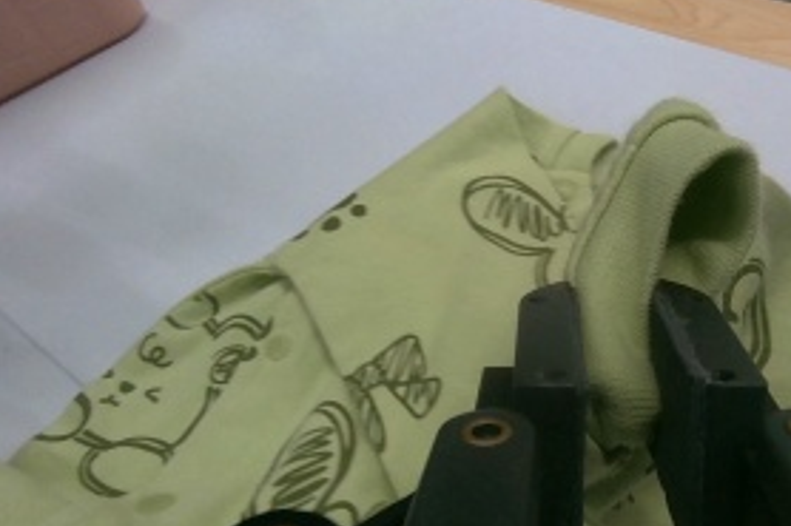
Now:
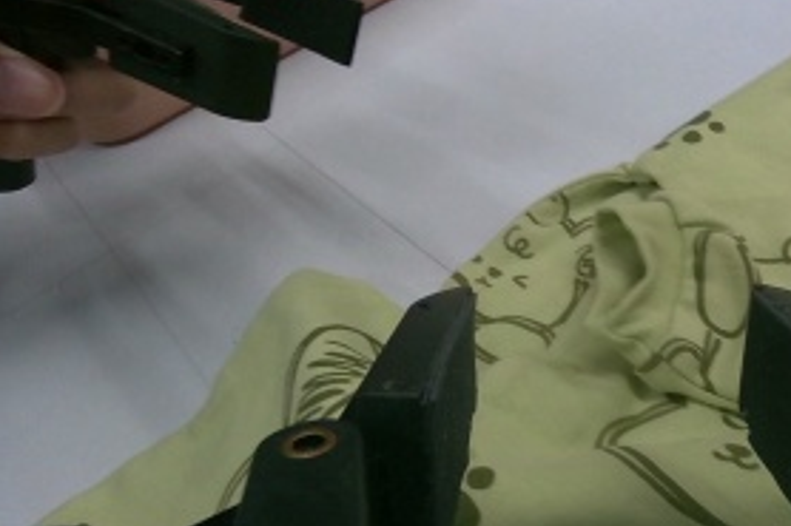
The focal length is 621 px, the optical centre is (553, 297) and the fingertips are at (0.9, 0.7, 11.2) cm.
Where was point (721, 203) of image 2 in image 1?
[353, 293]
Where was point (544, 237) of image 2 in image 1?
[184, 342]
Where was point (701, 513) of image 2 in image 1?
out of view
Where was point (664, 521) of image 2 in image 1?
out of view
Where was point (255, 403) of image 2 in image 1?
out of view
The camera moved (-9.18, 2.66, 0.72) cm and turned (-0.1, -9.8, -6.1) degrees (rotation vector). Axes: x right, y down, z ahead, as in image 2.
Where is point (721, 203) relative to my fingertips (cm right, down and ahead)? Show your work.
Same point in image 1: (353, 293)
Lens distortion: small
With the camera's turn undone = (353, 293) rotated by (0.1, 9.8, 6.1) degrees = (466, 277)
Parallax in x = 466 - 721 = -255 px
Pixels from centre = 466 - 553 = -87 px
Depth = (focal length * move right - pixels from centre * move ahead) / parallax = (621 * (-9.18) - (-87) * 0.72) / (-255) = (-5700.78 - (-62.64)) / (-255) = -5638.14 / (-255) = 22.1 cm
Right of the camera = (x - centre x) * depth / focal length = (721 - 553) * 22.1 / 621 = 6.0 cm
Down from the camera = (y - centre y) * depth / focal length = (203 - 297) * 22.1 / 621 = -3.3 cm
From the fingertips = (right, down, depth) - fingertips = (6.0, -3.3, 22.1) - (0.9, 0.7, 11.2) = (5.1, -4.0, 10.9) cm
Would the fingertips close on that exact spot? no
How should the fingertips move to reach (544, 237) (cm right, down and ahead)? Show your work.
Same point in image 1: (184, 342)
Lens distortion: small
With the camera's turn undone = (184, 342) rotated by (0.1, 9.8, 6.1) degrees = (313, 306)
Parallax in x = 313 - 544 = -231 px
Pixels from centre = 313 - 553 = -240 px
Depth = (focal length * move right - pixels from centre * move ahead) / parallax = (621 * (-9.18) - (-240) * 0.72) / (-231) = (-5700.78 - (-172.8)) / (-231) = -5527.98 / (-231) = 23.9 cm
Right of the camera = (x - centre x) * depth / focal length = (544 - 553) * 23.9 / 621 = -0.3 cm
Down from the camera = (y - centre y) * depth / focal length = (237 - 297) * 23.9 / 621 = -2.3 cm
From the fingertips = (right, down, depth) - fingertips = (-0.3, -2.3, 23.9) - (0.9, 0.7, 11.2) = (-1.2, -3.0, 12.7) cm
Would the fingertips close on that exact spot? no
